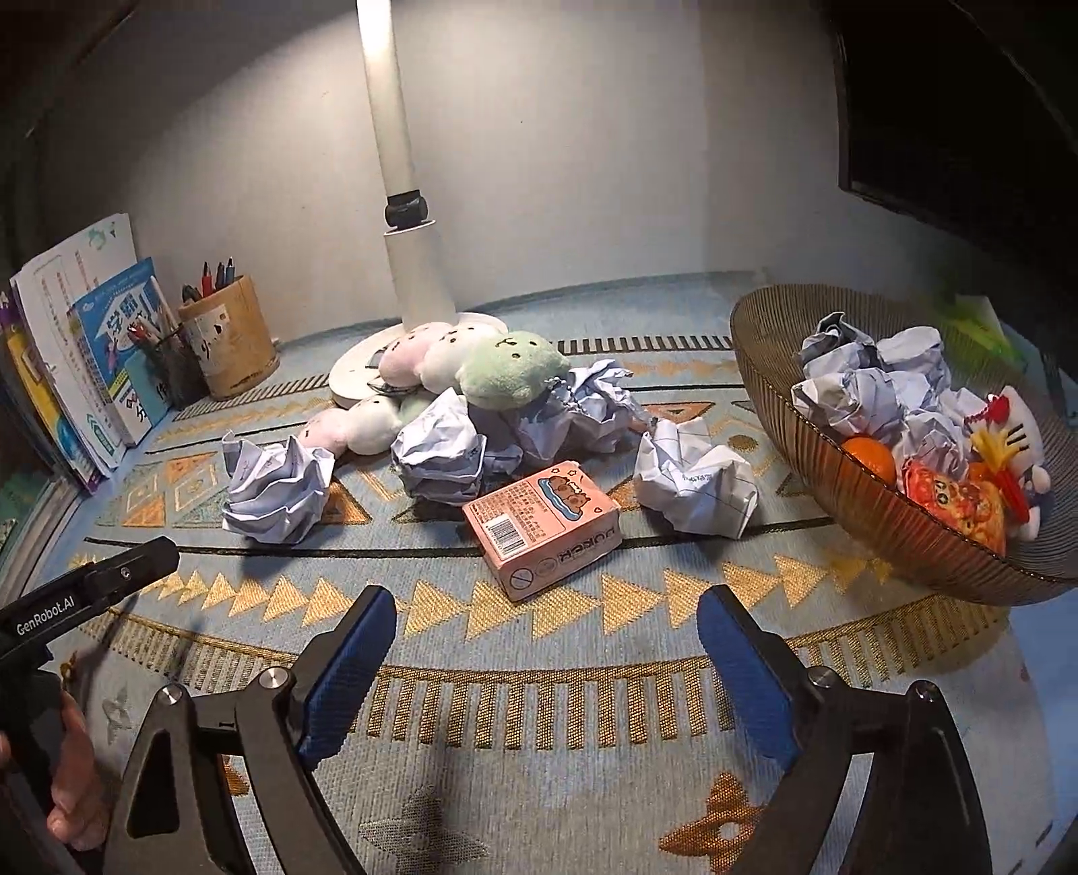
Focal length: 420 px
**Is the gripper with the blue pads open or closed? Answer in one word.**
Open

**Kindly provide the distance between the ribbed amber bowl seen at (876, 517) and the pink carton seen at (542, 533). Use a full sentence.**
Measured in 3D, the distance from the ribbed amber bowl seen at (876, 517) to the pink carton seen at (542, 533) is 12.5 cm.

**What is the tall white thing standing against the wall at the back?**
A desk lamp

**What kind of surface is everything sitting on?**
Everything sits on a table covered with a light blue patterned cloth with gold triangles and stripes.

